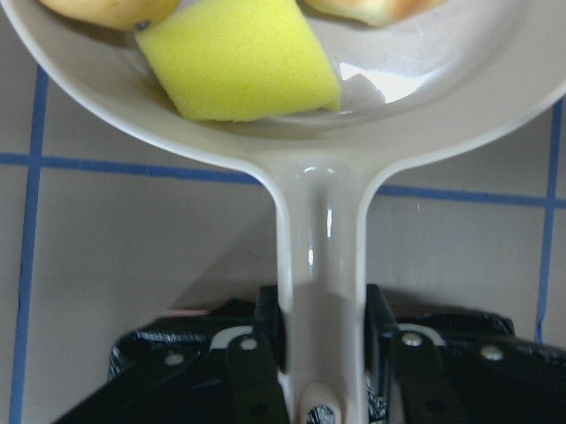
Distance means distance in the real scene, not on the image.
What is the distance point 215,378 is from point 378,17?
0.159 metres

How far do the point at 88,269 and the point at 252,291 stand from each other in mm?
137

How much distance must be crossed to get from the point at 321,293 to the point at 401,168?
0.050 metres

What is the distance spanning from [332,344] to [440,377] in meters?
0.051

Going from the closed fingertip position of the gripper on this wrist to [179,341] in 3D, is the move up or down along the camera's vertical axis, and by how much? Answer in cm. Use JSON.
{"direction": "down", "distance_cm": 2.8}

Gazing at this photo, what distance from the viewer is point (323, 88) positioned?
188 millimetres

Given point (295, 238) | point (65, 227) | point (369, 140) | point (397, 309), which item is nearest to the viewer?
point (295, 238)

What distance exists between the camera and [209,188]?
1.173 feet

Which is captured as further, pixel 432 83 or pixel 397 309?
pixel 397 309

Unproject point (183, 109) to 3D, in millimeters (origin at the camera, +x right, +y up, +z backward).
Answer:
(-46, 44, -179)

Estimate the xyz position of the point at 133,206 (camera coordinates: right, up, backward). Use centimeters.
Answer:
(-13.2, 0.4, -35.0)

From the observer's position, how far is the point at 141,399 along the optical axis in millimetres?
91

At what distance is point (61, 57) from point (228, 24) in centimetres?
7.4

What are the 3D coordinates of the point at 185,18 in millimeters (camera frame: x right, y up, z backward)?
(-45, 84, -179)

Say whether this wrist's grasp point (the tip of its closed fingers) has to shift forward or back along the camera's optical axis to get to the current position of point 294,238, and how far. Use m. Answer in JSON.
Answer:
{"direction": "back", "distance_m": 0.019}

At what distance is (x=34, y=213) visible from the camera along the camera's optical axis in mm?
337

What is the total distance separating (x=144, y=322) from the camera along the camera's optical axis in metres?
0.347

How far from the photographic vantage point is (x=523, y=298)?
15.60 inches

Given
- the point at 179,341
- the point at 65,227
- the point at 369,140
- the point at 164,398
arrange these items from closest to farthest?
the point at 164,398
the point at 369,140
the point at 179,341
the point at 65,227

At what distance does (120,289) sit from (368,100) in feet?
0.862

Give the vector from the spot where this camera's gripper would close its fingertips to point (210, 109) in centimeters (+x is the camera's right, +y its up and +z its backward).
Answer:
(-4.7, 8.3, -2.2)

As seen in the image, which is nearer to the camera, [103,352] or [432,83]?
[432,83]

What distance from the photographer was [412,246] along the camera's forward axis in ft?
1.253

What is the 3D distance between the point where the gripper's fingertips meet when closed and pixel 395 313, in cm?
24.0

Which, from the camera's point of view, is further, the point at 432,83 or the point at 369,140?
the point at 432,83

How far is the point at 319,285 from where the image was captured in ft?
0.466

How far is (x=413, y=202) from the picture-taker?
383 millimetres
